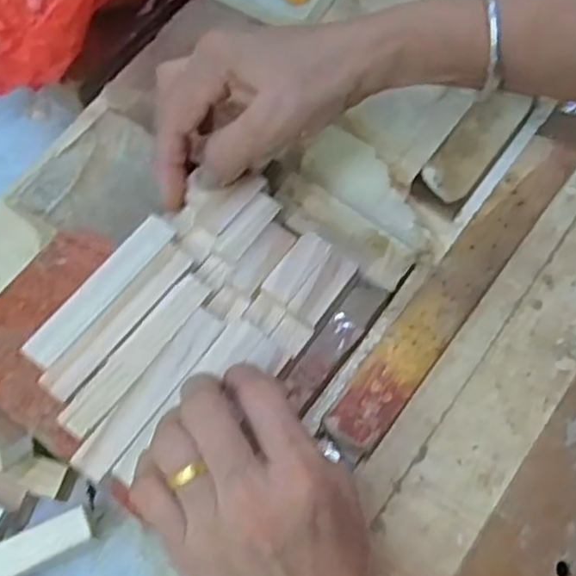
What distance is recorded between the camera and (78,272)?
372 mm

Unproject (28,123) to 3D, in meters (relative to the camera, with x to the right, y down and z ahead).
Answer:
(-0.174, -0.110, 0.482)

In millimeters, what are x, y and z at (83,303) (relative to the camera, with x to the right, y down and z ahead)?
(-100, 9, 348)

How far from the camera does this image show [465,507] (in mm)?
335

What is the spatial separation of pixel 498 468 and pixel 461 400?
39 millimetres

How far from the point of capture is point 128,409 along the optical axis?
0.329 metres

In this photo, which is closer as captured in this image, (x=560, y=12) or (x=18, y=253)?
(x=560, y=12)

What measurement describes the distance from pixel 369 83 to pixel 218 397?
16.4cm

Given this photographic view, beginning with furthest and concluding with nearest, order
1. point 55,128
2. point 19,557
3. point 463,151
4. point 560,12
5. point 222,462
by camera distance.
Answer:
1. point 55,128
2. point 463,151
3. point 19,557
4. point 560,12
5. point 222,462

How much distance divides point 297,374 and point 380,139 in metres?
0.155

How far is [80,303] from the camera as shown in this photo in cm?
34.8

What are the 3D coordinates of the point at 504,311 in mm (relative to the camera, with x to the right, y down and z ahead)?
(120, 14, 370)

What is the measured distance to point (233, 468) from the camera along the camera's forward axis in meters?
0.260

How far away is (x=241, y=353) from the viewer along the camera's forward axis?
13.15 inches

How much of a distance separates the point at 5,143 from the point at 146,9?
13.0cm

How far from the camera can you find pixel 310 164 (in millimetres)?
397

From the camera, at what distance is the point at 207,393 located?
274mm

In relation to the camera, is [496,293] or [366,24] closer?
[366,24]

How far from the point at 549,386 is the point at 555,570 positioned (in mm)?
96

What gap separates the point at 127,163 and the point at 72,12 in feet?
0.268

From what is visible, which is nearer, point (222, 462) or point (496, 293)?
point (222, 462)

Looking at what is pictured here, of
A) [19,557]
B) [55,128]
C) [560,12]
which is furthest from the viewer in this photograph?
[55,128]

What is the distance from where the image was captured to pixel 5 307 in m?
0.368
